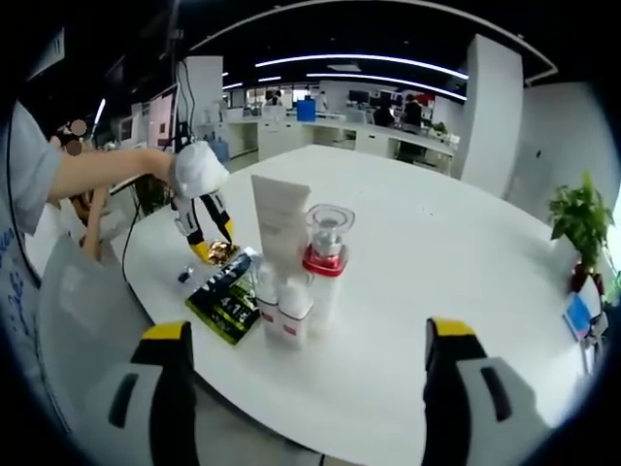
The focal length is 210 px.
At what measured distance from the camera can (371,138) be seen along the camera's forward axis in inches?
82.43

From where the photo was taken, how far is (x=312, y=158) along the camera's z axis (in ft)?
2.94

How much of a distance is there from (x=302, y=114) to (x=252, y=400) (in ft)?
9.98

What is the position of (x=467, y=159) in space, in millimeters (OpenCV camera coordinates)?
(1894, -858, 1777)

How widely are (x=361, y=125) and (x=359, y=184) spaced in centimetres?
247.9

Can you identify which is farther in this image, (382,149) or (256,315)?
(382,149)

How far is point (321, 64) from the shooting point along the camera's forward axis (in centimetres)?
401.6

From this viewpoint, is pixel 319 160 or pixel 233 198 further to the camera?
pixel 319 160

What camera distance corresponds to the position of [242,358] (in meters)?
0.20

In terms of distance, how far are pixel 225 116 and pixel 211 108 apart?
1.419 feet

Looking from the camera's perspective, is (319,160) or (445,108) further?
(445,108)

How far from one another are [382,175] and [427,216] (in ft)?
1.02

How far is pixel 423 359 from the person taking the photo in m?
0.20

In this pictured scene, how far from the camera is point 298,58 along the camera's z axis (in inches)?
143.72

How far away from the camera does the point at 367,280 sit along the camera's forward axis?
317mm

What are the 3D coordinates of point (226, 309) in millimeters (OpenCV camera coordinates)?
(-116, 110, 259)

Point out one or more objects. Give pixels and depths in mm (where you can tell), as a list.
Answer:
- gold foil sachet (221, 253): 357 mm
- white tube (280, 228): 179 mm
- clear bottle (326, 255)

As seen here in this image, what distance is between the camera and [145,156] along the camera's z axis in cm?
22.6
